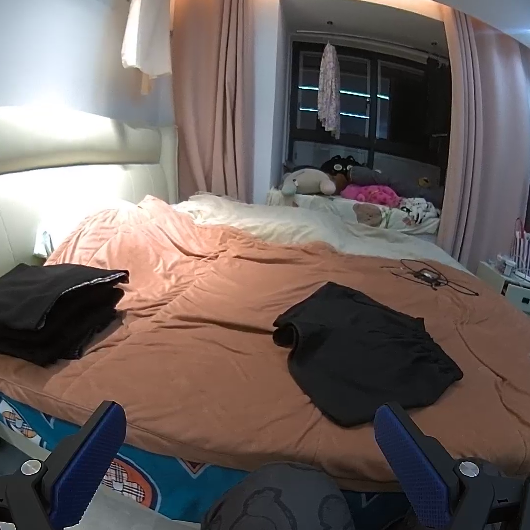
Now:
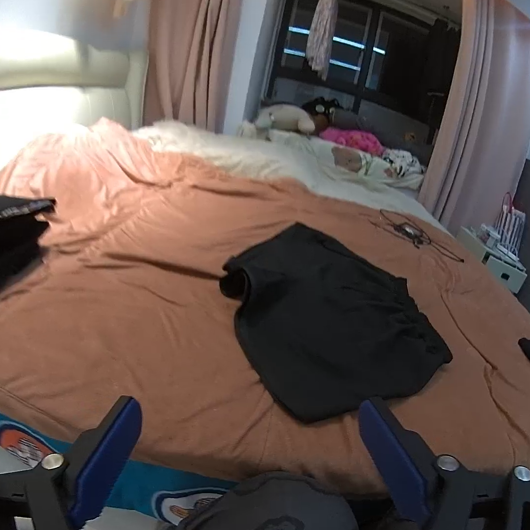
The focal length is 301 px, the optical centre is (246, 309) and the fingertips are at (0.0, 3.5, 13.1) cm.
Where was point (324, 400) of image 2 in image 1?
[360, 411]
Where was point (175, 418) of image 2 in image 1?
[252, 428]
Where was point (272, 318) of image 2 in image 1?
[316, 359]
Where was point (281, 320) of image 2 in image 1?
[323, 359]
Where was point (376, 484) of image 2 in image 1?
[392, 472]
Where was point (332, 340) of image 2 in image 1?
[363, 370]
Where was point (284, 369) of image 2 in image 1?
[329, 393]
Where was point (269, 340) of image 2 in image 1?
[315, 374]
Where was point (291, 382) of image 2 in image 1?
[334, 401]
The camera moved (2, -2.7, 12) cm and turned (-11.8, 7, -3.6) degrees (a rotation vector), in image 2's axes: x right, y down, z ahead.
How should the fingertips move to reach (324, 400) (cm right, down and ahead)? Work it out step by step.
In image 1: (360, 411)
Lens distortion: too large to triangulate
Estimated depth: about 28.7 cm
Right of the camera: about 7.9 cm
Down from the camera: about 9.3 cm
From the fingertips = (right, down, depth) - fingertips = (7.9, 9.3, 28.7) - (0.0, 3.5, 13.1) = (7.9, 5.8, 15.6) cm
Would the fingertips close on that exact spot? no
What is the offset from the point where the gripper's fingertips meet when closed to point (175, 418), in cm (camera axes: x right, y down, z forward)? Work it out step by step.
In image 1: (252, 428)
Lens distortion: small
Without the rotation = (252, 428) rotated by (11.8, -7, 3.6) degrees = (210, 360)
Disparity in y = 360 - 418 = -58 px
Pixels from centre = 360 - 309 = 51 px
Depth = (focal length * move down - pixels from centre * move ahead) / disparity = (301 * (-2.7) - 51 * 12) / (-58) = (-812.7 - 612) / (-58) = -1424.7 / (-58) = 24.6 cm
Right of the camera: about -6.2 cm
Down from the camera: about 9.5 cm
From the fingertips = (right, down, depth) - fingertips = (-6.2, 9.5, 24.6) - (0.0, 3.5, 13.1) = (-6.2, 6.0, 11.5) cm
Would the fingertips close on that exact spot? no
